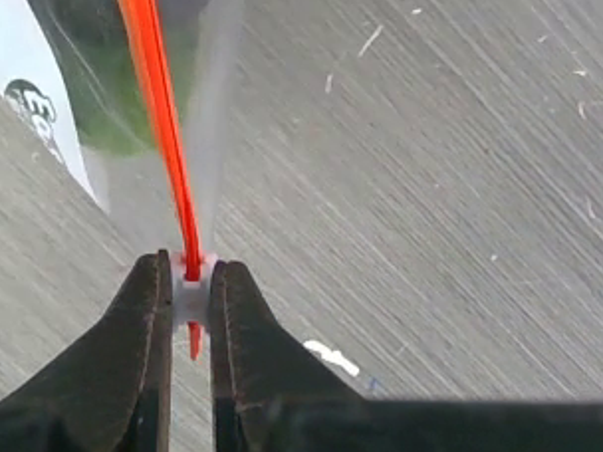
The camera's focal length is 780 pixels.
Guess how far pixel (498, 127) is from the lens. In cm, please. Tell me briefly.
About 37.8 cm from the camera.
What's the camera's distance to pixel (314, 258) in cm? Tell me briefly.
37.1 cm or so.
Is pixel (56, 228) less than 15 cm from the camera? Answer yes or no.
No
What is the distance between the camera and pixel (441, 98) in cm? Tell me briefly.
Roughly 36.8 cm.
